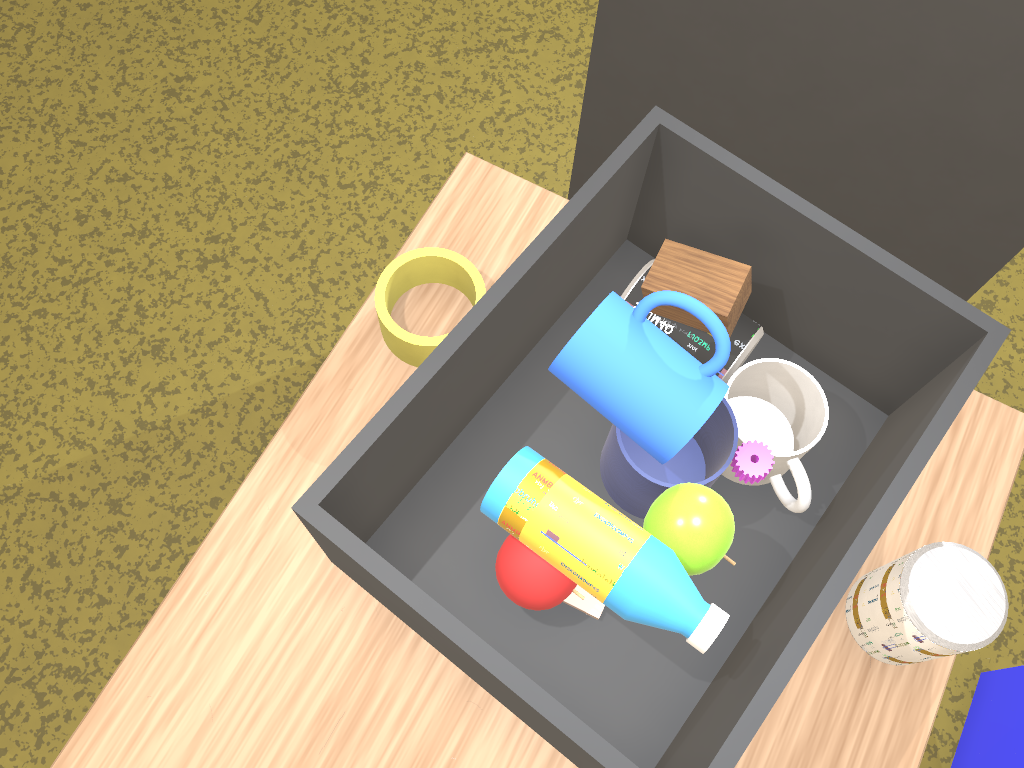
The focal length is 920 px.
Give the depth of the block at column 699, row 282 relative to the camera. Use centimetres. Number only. 69.7
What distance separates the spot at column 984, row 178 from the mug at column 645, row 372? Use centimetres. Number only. 66.7
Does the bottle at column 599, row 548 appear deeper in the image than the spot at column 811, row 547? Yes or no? No.
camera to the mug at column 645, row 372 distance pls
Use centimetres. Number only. 61.5
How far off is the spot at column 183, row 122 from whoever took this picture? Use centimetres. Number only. 177.0
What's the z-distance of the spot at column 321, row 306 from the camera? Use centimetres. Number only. 163.2
